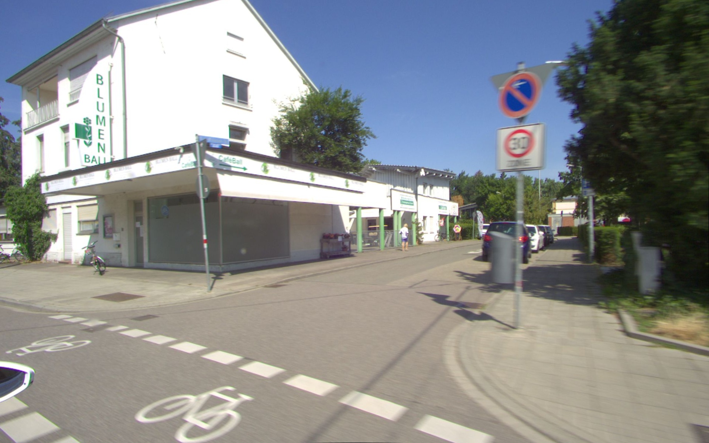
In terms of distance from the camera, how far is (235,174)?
10840 millimetres

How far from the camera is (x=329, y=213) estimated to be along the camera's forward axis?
18.8 metres

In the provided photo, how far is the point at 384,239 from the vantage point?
2878cm

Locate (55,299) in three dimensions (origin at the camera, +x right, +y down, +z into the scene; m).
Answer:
(-7.02, 1.62, 8.51)

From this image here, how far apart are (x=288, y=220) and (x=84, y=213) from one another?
10.2 metres

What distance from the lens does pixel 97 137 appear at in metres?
15.7

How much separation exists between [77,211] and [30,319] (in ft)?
44.5

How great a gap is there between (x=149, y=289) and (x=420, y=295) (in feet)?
23.4

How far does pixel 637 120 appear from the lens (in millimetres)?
4916

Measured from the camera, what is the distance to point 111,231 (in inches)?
631

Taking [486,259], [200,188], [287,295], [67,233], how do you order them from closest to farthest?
[287,295] < [200,188] < [486,259] < [67,233]

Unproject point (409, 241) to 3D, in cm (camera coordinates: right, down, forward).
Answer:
(421, 97, 2814)

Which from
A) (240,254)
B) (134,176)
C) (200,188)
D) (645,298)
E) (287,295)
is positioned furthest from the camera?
(240,254)

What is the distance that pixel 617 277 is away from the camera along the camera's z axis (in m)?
5.73

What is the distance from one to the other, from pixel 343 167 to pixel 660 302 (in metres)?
17.6

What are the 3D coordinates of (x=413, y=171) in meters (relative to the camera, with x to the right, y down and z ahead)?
(5.03, -4.69, 31.01)

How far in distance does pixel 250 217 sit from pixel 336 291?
701 cm

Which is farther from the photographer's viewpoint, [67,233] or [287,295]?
[67,233]

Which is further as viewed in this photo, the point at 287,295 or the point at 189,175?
the point at 189,175

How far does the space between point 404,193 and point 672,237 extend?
26.1 m

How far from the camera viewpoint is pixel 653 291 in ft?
18.2

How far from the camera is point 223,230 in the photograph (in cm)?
1308

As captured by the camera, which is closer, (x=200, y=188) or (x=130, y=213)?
(x=200, y=188)
